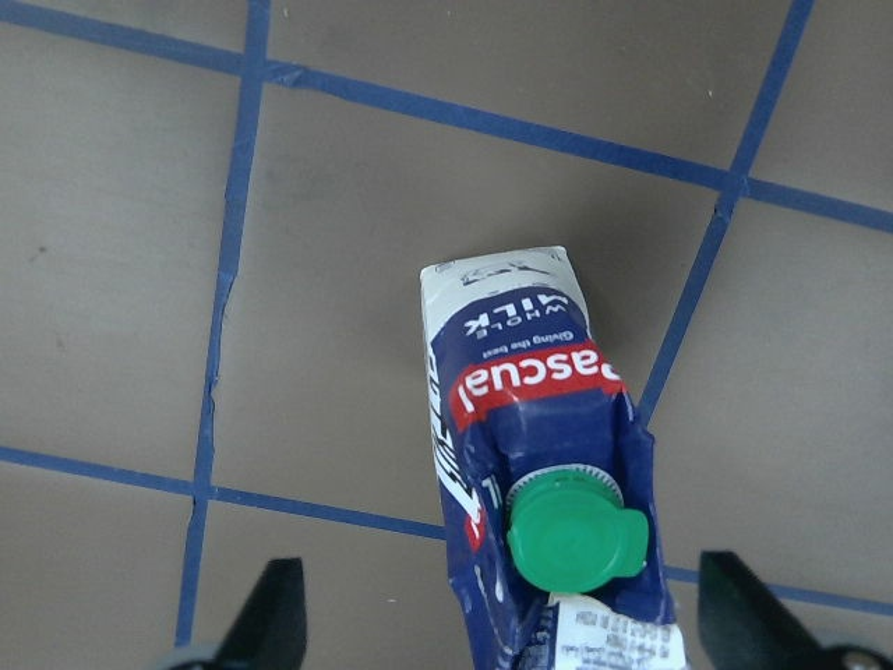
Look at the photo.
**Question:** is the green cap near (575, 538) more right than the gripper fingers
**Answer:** yes

